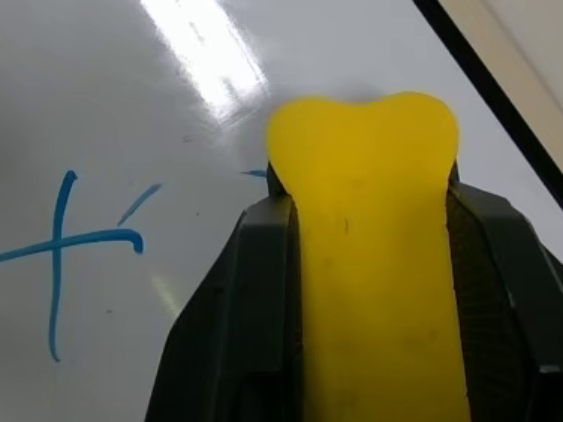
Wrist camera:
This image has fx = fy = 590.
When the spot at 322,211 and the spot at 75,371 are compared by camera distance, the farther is the spot at 75,371.
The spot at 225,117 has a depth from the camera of 12.6 cm.
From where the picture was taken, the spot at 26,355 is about 12.1 cm away.
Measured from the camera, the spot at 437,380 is 8.6 cm away.
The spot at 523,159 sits 12.2 cm from the camera.
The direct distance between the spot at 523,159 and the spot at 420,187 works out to 3.9 cm.
